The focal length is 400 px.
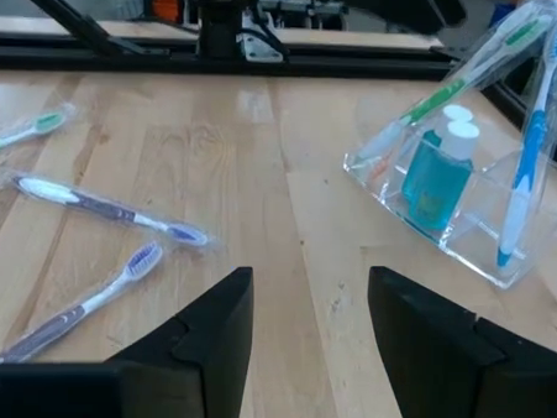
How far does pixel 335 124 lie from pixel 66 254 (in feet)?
1.01

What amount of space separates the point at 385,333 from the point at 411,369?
0.044ft

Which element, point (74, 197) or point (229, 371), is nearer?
point (229, 371)

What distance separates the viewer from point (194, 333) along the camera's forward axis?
0.07 m

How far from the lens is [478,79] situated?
31.7 centimetres

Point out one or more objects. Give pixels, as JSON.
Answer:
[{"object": "clear holder", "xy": [494, 224]}]

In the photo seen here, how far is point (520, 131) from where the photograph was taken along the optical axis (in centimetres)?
49.0

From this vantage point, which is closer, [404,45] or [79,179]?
[79,179]

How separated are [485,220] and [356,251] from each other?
0.407 feet

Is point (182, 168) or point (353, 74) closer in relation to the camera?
point (182, 168)

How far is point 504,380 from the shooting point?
0.177ft

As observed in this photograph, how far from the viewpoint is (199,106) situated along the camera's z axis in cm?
46.3

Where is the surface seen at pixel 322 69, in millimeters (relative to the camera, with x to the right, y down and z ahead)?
(60, -188, 542)

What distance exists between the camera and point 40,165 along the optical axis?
0.36 metres

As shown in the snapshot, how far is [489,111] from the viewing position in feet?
1.70

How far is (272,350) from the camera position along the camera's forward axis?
25.1 centimetres

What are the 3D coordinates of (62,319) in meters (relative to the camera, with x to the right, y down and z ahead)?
(-0.135, 0.069, 0.245)

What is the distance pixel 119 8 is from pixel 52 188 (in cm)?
289.3
